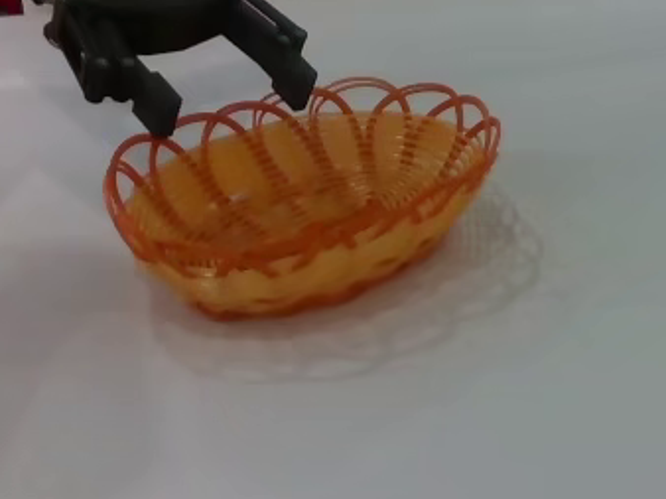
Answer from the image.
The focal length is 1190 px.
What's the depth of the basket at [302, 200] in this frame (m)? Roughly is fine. 0.55 m
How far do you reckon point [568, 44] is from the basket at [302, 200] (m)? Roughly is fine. 0.27 m
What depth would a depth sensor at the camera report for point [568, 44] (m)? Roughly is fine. 0.74 m
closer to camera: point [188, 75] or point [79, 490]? point [79, 490]
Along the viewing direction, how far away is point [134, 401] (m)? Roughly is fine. 0.42 m
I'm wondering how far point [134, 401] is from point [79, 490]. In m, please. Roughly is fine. 0.05 m
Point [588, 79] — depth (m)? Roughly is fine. 0.68 m
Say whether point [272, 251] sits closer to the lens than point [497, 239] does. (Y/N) Y
